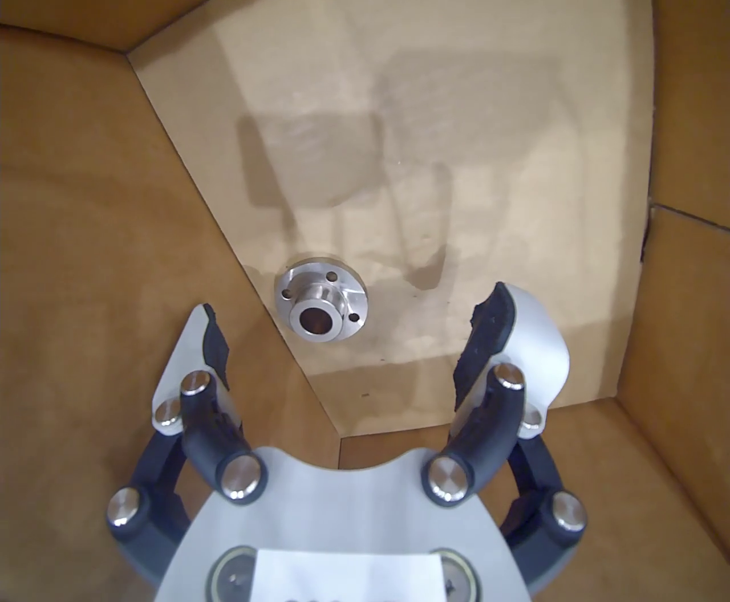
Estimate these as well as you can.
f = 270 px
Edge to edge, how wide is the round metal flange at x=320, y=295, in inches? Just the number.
2.1

